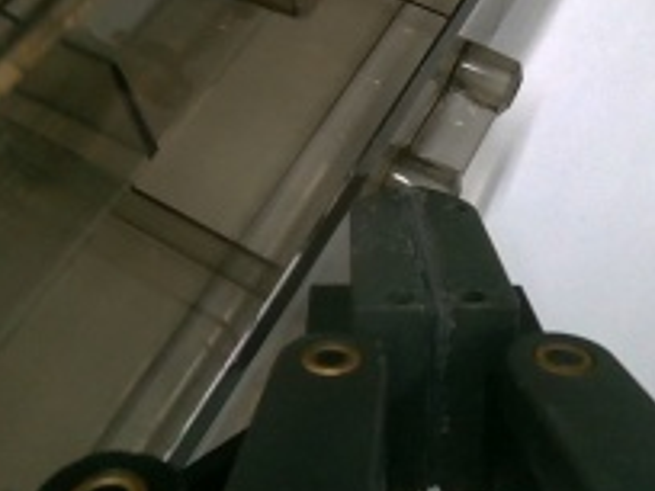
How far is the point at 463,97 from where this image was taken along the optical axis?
0.122 meters

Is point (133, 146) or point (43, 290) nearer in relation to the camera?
point (133, 146)

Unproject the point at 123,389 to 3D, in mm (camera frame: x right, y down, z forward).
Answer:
(-33, 23, 115)

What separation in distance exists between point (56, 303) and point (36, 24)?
0.222ft

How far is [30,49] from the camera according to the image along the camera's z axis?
0.205 ft

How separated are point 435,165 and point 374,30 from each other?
1.64 inches

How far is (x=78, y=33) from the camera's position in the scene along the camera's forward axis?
0.218ft

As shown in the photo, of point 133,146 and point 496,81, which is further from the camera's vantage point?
point 496,81

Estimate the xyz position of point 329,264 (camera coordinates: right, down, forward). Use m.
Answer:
(0.000, 0.003, 0.120)

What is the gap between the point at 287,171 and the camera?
132mm

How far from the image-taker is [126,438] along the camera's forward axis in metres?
0.111

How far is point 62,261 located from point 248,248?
0.106ft

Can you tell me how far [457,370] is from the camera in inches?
2.67

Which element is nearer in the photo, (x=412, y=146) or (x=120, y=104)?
(x=120, y=104)

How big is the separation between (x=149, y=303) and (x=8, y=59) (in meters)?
0.065

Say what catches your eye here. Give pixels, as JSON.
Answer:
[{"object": "small clear drawer handle", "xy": [428, 168]}]

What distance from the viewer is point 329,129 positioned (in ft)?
0.445

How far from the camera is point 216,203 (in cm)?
12.9
